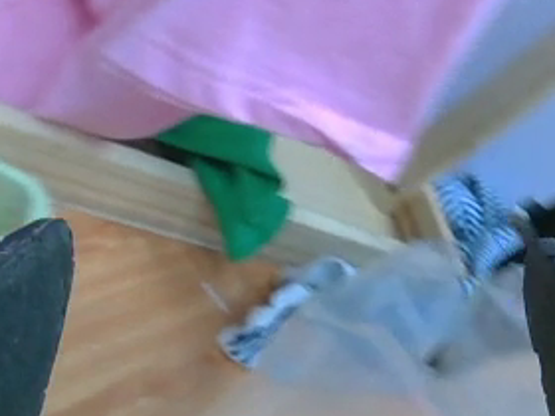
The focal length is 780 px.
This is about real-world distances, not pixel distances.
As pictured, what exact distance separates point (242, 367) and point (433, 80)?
264 mm

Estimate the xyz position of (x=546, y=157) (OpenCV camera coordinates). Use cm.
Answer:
(29.4, -5.6, 83.6)

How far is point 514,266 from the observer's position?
1.269 feet

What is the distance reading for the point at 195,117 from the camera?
1.643 feet

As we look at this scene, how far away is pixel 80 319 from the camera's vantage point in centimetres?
45.0

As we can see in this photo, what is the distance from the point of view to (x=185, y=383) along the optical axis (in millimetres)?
477

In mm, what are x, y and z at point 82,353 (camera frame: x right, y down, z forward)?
(-108, 80, 439)

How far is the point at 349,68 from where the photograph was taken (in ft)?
1.04

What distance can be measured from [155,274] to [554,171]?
1.663ft

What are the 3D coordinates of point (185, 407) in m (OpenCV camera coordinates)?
(-0.054, 0.116, 0.466)

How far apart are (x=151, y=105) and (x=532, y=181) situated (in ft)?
1.83

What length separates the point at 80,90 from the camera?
1.390 ft

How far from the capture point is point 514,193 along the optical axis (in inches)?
33.97

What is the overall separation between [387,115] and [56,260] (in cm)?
21.7

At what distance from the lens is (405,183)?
2.424 ft

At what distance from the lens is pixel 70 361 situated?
43.1cm

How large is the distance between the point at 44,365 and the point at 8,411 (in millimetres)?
17
